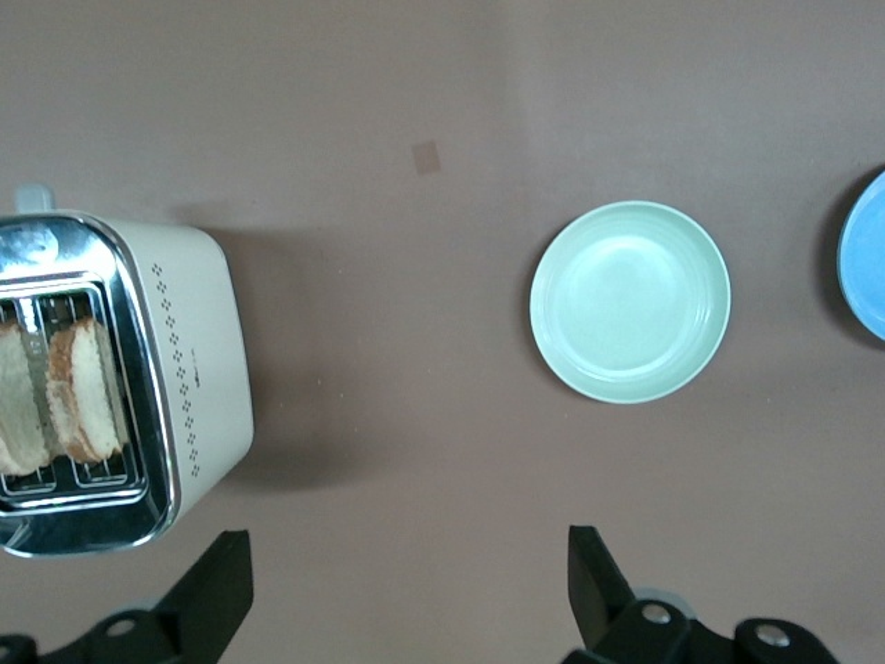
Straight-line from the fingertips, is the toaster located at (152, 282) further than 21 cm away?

Yes.

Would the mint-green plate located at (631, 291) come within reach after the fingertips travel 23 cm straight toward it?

No.

